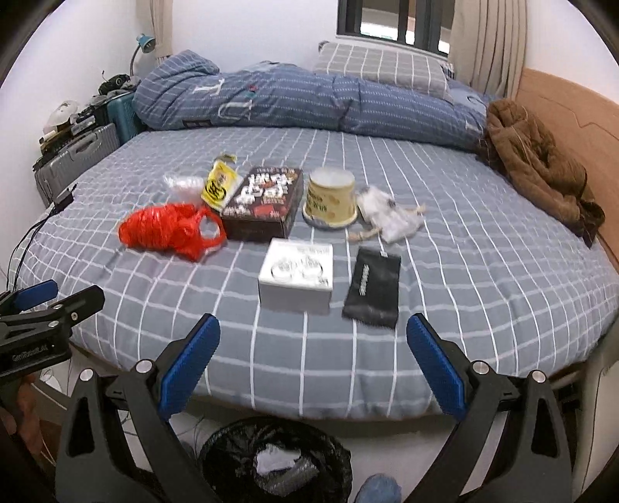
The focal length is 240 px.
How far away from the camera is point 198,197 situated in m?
0.344

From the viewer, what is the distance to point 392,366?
21.0 cm

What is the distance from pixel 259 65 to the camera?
2.474ft

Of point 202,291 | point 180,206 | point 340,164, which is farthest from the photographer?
point 340,164

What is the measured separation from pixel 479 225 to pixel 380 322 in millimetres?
328

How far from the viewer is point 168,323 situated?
219 mm

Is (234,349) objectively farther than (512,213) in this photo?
No

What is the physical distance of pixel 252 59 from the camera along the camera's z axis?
95.4cm

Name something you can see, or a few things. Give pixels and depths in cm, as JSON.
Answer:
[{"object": "white box", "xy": [296, 276], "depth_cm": 22.4}, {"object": "bed", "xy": [464, 271], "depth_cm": 30.4}, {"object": "red plastic bag", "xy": [170, 228], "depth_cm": 27.2}, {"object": "duvet", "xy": [309, 100], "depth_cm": 71.7}, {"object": "black pouch", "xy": [373, 288], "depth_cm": 26.3}, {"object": "yellow packet", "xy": [218, 187], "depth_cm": 36.9}]

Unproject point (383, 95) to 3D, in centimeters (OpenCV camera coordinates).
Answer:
(24.5, -56.5, 70.1)

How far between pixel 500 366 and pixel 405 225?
242 millimetres

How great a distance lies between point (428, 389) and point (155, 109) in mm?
1313

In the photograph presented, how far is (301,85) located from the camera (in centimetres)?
69.8

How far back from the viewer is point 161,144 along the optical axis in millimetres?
719

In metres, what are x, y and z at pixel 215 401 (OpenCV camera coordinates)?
(-0.111, 0.167, 0.211)

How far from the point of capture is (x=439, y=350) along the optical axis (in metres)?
0.079

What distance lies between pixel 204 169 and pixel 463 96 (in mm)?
1106

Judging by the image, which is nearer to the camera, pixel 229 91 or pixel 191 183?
pixel 191 183
